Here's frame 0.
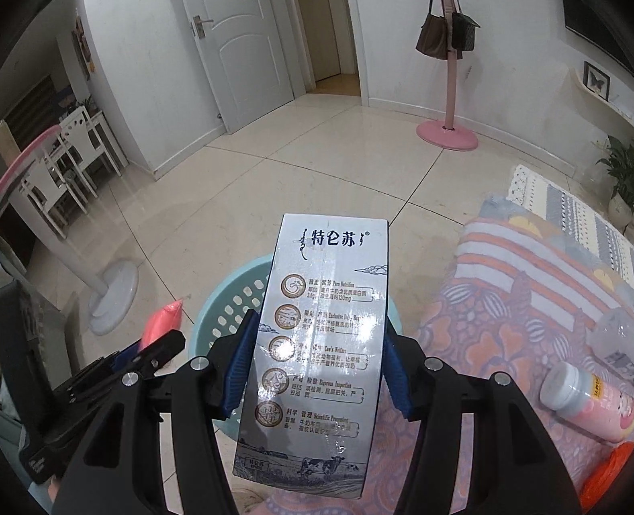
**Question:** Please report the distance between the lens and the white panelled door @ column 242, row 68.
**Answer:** 139.5 cm

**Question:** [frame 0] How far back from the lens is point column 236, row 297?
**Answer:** 35.6 cm

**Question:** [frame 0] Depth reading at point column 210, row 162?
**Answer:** 137.6 cm

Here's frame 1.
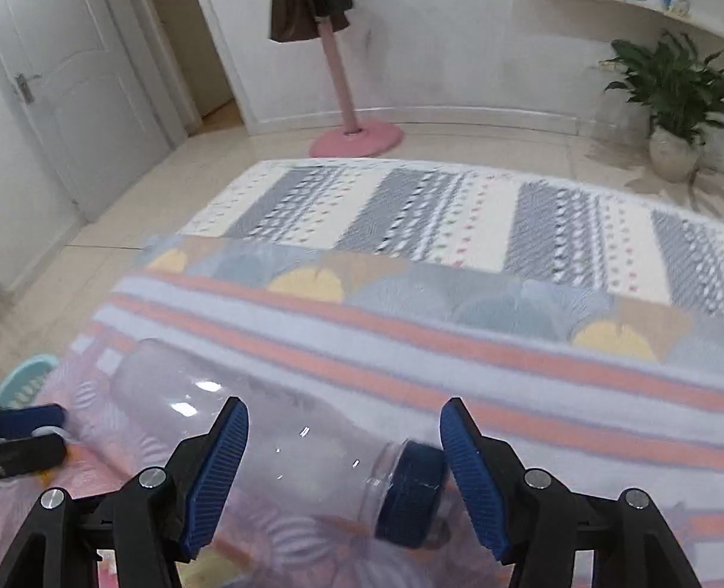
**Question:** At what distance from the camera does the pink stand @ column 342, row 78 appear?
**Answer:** 118.2 cm

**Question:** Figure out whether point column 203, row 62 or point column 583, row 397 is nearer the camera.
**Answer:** point column 583, row 397

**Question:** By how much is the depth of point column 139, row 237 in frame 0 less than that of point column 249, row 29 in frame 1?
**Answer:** 26.5 cm

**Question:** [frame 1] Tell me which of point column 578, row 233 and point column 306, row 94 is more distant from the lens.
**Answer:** point column 306, row 94

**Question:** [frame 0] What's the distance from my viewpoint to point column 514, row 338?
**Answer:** 16.2 cm

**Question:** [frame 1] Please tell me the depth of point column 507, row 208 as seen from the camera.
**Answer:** 26.8 cm

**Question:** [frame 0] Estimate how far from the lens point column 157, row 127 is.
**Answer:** 124.8 cm

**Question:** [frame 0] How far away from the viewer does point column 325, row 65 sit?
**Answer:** 226.8 cm

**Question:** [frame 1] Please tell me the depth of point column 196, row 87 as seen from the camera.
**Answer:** 236.6 cm

